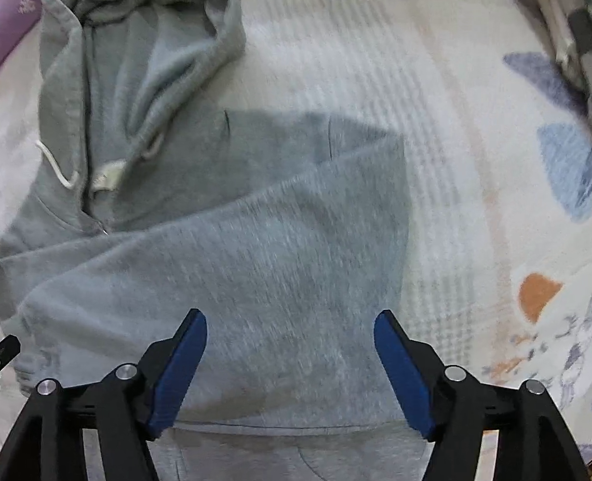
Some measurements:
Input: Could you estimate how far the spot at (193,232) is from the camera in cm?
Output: 22.9
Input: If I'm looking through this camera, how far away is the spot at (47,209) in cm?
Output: 25.4
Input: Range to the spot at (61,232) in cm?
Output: 25.0
